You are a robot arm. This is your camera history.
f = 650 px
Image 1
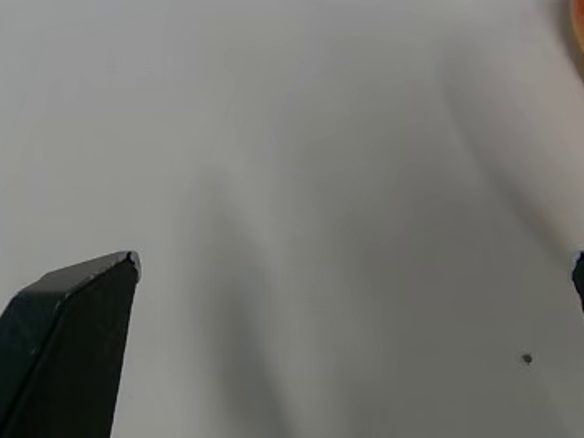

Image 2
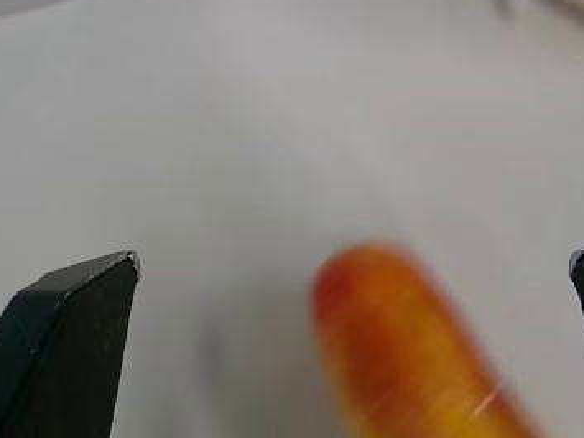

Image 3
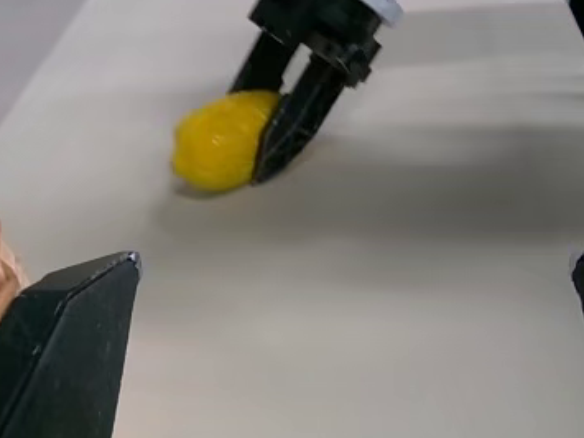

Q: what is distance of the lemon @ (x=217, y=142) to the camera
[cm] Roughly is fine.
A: Around 34cm.
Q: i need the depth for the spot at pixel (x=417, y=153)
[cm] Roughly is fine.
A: Around 37cm.
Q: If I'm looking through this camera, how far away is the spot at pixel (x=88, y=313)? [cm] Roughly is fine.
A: Around 8cm.
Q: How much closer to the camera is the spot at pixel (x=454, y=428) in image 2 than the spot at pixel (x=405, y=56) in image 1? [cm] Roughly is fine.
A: 5cm.
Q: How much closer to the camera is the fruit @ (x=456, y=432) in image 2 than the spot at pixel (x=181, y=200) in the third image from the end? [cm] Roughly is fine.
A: 4cm.
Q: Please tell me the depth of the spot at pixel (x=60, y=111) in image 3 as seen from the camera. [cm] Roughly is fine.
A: Around 46cm.
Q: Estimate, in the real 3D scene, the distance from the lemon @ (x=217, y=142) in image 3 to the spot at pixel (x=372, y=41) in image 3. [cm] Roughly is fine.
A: Around 9cm.
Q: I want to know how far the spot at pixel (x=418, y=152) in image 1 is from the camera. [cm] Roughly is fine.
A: Around 19cm.
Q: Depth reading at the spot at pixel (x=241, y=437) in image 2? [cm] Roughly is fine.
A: Around 20cm.
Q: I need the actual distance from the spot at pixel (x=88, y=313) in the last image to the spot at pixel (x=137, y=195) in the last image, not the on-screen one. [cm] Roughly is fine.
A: Around 30cm.
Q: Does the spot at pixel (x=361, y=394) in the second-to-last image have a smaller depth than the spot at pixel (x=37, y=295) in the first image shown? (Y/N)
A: N.
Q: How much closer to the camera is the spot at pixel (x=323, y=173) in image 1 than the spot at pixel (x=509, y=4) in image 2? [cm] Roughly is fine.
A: 11cm.
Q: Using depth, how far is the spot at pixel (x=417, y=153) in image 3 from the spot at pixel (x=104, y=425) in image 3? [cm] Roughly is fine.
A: Around 30cm.
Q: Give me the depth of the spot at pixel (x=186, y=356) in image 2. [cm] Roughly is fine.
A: Around 21cm.
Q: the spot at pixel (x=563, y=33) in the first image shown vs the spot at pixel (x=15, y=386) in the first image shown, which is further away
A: The spot at pixel (x=563, y=33) in the first image shown.
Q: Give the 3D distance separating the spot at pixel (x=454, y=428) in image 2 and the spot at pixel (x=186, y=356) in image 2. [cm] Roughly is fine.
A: Around 9cm.
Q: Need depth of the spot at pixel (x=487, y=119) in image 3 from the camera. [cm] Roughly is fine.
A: Around 38cm.
